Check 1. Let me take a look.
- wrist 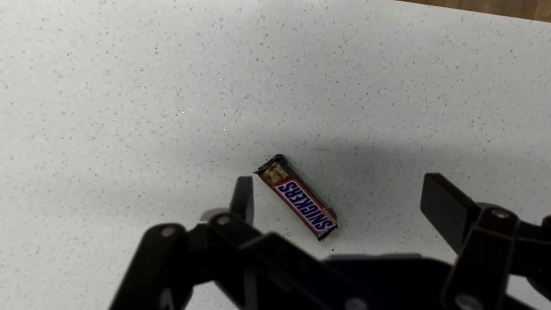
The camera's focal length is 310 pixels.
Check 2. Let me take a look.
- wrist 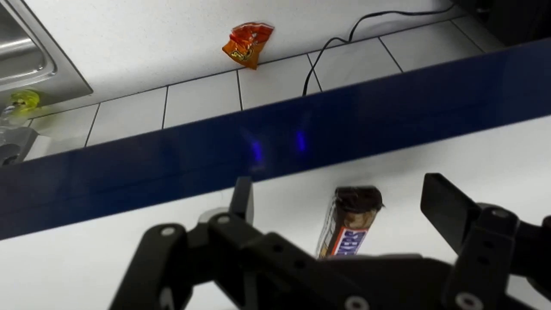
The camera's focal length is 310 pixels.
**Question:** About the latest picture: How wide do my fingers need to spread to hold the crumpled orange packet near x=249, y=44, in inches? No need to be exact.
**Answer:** 4

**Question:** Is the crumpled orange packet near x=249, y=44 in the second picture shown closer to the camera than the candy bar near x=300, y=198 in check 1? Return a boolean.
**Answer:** False

